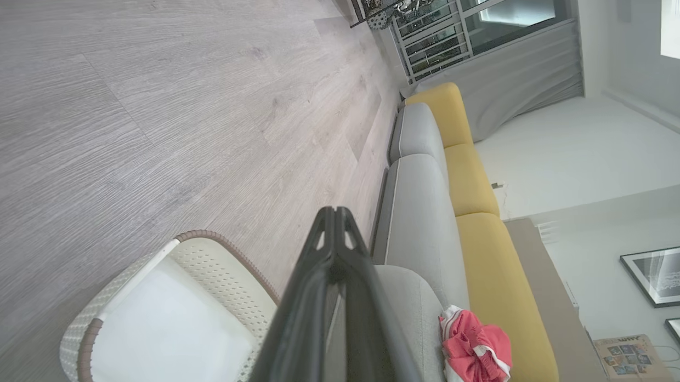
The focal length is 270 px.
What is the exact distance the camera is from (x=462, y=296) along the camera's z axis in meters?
1.18

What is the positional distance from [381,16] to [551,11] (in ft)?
7.18

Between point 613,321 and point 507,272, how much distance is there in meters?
0.87

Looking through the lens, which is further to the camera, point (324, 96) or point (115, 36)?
point (324, 96)

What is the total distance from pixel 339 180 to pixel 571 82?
3.72 metres

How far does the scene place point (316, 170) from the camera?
3.389 ft

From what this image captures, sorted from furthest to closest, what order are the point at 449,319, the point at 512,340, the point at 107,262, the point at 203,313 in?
the point at 512,340, the point at 449,319, the point at 203,313, the point at 107,262

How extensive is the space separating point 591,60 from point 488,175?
1999 millimetres

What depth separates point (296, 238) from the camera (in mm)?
830

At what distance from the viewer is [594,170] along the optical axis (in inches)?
89.07

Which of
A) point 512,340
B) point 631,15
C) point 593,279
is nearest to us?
point 512,340

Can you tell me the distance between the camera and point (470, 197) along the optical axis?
214.1cm

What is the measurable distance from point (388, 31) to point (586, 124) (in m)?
2.54

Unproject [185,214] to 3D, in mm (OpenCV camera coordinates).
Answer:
(-306, 45, 530)

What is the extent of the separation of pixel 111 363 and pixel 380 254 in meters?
0.98

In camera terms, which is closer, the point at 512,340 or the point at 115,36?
the point at 115,36

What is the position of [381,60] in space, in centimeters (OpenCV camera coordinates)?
(45.7, -145.4, 291.4)

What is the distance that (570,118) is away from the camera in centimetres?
302.9

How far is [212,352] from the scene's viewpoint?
17.88 inches

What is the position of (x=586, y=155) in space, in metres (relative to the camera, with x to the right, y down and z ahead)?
(2.347, -0.333, 2.443)

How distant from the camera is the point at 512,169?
2.75 m

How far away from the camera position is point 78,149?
39.6 centimetres

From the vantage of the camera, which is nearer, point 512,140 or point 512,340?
point 512,340
